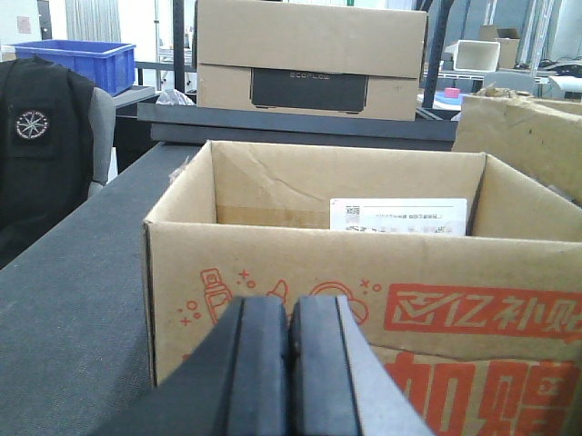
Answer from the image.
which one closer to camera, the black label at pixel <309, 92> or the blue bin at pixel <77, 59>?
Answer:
The black label sits closer.
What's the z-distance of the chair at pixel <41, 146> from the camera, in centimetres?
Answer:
About 98.9 centimetres from the camera.
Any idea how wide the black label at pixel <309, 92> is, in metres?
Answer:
Around 0.075 metres, I'd say.
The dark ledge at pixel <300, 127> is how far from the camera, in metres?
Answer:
Estimated at 0.935 metres.
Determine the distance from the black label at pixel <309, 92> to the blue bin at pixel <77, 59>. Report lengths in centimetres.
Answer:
It's about 76.4 centimetres.
